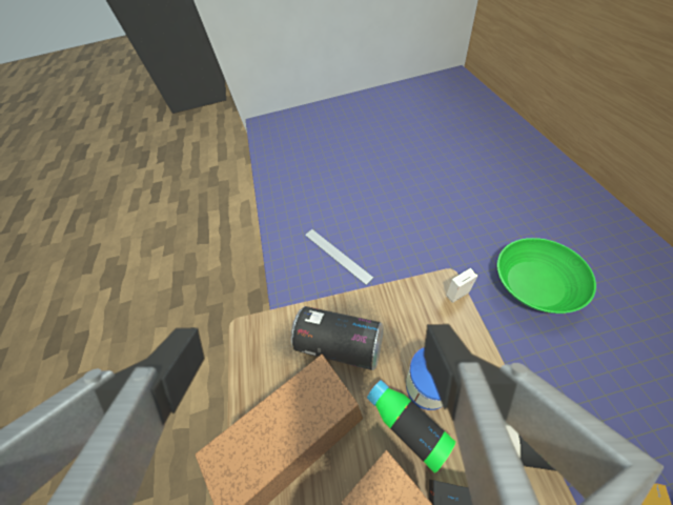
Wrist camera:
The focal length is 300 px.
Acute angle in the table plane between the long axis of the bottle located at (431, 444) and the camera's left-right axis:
44°
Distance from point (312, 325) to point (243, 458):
16.7 cm
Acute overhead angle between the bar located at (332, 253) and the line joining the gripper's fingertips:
47°
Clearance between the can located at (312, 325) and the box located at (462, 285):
12.1 cm
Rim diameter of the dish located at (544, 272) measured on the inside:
12.6 cm
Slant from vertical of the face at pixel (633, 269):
90°
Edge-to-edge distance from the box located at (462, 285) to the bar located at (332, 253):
12.0 cm
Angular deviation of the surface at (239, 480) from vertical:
90°
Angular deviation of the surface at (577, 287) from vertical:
39°
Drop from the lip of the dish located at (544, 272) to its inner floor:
3.2 cm
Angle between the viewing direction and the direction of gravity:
36°
